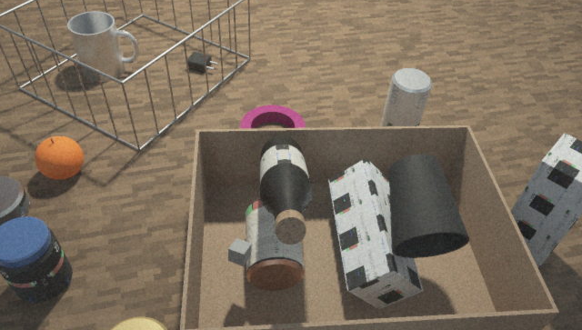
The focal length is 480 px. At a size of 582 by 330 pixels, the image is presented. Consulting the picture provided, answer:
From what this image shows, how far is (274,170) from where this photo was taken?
21.66 inches

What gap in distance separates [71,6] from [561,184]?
1.064 m

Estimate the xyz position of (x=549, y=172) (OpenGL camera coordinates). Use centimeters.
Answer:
(30.8, -0.9, -57.0)

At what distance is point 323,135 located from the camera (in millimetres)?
703

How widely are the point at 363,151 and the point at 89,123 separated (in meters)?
0.478

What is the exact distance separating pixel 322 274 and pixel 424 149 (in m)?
0.250

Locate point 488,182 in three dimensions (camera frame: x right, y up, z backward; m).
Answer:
(0.268, -0.023, -0.650)

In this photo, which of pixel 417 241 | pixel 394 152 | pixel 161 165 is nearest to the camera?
pixel 417 241

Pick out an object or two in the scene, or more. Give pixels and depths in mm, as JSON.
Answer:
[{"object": "box", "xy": [560, 194], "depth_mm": 574}, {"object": "bottle", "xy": [285, 187], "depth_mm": 520}]

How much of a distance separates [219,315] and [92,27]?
628 millimetres

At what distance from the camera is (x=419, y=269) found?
675 mm

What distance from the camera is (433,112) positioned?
92.2 cm

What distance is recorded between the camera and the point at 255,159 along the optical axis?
72.8 cm

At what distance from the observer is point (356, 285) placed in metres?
0.581

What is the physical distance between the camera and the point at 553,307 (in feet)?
1.684

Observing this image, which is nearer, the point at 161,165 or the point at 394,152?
the point at 394,152

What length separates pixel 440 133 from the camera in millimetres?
717

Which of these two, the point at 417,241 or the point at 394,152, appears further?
the point at 394,152
